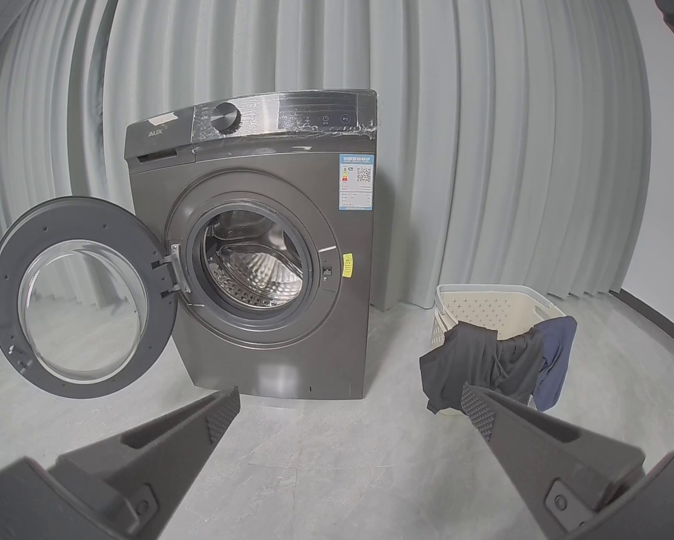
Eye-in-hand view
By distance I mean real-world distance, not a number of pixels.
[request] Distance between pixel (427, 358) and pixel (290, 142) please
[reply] around 580 millimeters
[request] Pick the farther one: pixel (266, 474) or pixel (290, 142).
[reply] pixel (266, 474)
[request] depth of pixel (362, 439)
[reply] around 582 millimeters
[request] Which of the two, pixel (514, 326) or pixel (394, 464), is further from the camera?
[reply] pixel (514, 326)
